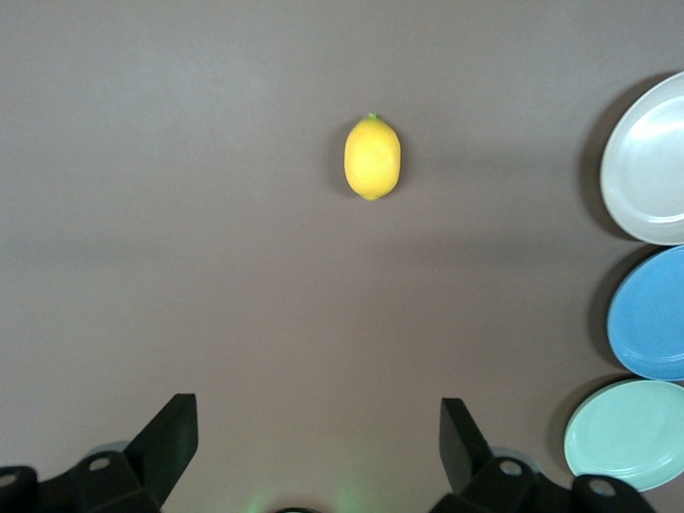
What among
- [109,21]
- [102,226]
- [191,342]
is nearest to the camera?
[109,21]

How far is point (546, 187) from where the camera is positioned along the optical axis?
504 mm

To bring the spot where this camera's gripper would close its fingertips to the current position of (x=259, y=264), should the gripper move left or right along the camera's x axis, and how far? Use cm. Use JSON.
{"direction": "left", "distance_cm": 10.1}

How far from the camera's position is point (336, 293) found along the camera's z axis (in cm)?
54.7

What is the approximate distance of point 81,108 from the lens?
1.564 ft

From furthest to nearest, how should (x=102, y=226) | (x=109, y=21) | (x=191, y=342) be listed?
(x=191, y=342) → (x=102, y=226) → (x=109, y=21)

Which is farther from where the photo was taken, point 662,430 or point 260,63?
point 662,430

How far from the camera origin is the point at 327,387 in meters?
0.59

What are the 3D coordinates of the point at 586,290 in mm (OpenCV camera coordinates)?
(319, 39, 545)

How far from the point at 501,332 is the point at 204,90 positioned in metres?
0.48

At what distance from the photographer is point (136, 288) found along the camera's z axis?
546 millimetres

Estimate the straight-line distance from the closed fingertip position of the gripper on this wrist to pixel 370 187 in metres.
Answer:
0.32

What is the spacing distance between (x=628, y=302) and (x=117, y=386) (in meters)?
0.72

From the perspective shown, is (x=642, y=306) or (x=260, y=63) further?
(x=642, y=306)

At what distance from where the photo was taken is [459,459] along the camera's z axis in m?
0.12

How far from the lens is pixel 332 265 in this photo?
53.6 centimetres

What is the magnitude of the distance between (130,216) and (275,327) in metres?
0.23

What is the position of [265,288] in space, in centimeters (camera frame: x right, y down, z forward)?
(-10.5, 3.5, 54.5)

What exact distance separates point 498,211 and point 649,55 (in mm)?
230

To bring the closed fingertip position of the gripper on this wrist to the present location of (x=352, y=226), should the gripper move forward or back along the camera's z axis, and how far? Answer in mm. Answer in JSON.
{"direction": "forward", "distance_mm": 356}

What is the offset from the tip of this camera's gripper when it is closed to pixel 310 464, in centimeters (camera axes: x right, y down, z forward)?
(-4.4, 25.1, 47.1)

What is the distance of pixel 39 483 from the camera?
107 mm

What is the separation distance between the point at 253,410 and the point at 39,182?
41.1 centimetres

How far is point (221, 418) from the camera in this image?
61.0 cm

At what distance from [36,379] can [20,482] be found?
62.2cm

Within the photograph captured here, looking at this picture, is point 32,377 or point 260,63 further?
point 32,377

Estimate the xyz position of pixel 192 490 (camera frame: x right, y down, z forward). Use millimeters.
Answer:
(-242, 364, 653)
